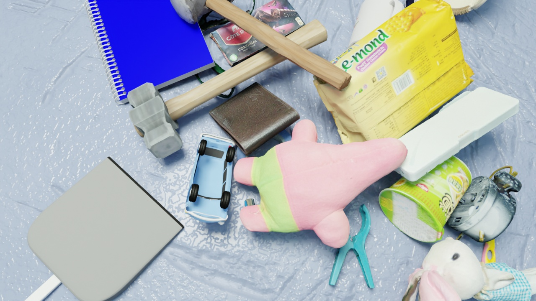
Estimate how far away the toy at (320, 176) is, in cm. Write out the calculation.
Edge pixels: (241, 220), (406, 149)
Physical span: about 24.4 cm
Apparent span = sqrt((406 - 241)^2 + (220 - 149)^2) = 180 px
Focal length: about 380 px
Distance = focal length * physical span / apparent span = 380 * 24.4 / 180 = 51.5 cm
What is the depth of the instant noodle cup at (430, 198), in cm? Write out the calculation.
Edge pixels: (382, 211), (471, 173)
Physical span: about 14.0 cm
Apparent span = sqrt((471 - 382)^2 + (211 - 173)^2) = 97 px
Distance = focal length * physical span / apparent span = 380 * 14.0 / 97 = 54.8 cm
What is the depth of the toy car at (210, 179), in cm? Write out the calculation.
Edge pixels: (218, 136), (205, 222)
Physical span: about 12.3 cm
Apparent span = sqrt((218 - 205)^2 + (222 - 136)^2) = 87 px
Distance = focal length * physical span / apparent span = 380 * 12.3 / 87 = 53.7 cm
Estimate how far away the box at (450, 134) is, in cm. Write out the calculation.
Edge pixels: (395, 170), (507, 95)
Physical span: about 19.6 cm
Apparent span = sqrt((507 - 395)^2 + (170 - 95)^2) = 135 px
Distance = focal length * physical span / apparent span = 380 * 19.6 / 135 = 55.2 cm
